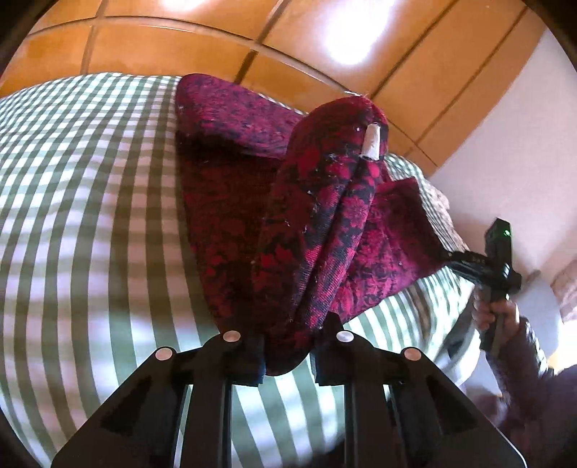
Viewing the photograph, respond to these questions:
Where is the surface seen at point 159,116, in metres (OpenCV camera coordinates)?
(-0.200, -0.197, 0.265)

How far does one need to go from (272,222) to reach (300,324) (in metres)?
0.045

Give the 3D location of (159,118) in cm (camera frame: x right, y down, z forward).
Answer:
(-19.8, -19.2, 26.3)

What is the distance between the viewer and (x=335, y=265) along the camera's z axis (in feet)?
0.291

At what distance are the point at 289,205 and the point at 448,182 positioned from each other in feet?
4.449

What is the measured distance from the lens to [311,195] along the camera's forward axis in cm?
8.5

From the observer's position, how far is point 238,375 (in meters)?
0.063

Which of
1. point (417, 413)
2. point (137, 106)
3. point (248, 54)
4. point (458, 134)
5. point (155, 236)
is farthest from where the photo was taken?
point (458, 134)

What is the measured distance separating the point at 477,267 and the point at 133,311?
0.485 m

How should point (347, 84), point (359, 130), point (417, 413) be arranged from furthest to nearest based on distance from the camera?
point (347, 84) → point (359, 130) → point (417, 413)

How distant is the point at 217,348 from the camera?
0.069 metres

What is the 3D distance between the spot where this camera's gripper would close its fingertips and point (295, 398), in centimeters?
9.8

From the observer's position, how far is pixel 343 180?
0.082 metres

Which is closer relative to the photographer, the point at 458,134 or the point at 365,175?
the point at 365,175

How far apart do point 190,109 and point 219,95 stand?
2.72 inches

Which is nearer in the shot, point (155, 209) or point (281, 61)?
point (155, 209)

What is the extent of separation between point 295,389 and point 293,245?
14.0 cm

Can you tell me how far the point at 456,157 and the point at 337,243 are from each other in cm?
136.3

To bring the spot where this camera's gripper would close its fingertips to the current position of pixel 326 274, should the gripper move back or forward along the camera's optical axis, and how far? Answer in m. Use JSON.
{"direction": "back", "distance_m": 0.042}

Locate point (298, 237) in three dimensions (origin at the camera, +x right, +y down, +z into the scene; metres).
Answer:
(0.004, -0.002, 0.086)

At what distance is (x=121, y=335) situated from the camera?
11.3cm

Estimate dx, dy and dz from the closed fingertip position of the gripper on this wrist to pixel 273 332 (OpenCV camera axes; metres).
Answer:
(-0.006, 0.004, -0.040)

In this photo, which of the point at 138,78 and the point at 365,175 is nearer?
the point at 365,175

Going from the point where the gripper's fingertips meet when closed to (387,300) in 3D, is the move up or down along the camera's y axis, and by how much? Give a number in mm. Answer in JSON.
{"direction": "down", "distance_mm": 45}

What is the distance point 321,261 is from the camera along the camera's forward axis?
0.088 metres

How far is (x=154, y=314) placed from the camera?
0.138 m

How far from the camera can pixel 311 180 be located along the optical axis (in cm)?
8.6
